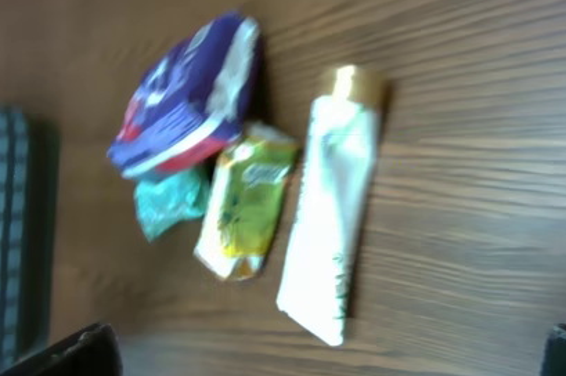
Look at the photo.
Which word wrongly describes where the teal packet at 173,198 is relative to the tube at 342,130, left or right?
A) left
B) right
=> B) right
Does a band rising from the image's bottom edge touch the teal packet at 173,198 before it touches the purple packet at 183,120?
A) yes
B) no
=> A) yes
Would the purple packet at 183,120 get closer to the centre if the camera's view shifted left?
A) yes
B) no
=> A) yes
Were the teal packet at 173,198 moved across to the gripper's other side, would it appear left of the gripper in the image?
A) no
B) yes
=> A) no
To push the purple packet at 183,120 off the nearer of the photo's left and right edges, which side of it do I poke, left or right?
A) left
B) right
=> B) right
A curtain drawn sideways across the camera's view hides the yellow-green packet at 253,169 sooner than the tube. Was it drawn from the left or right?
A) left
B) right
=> A) left
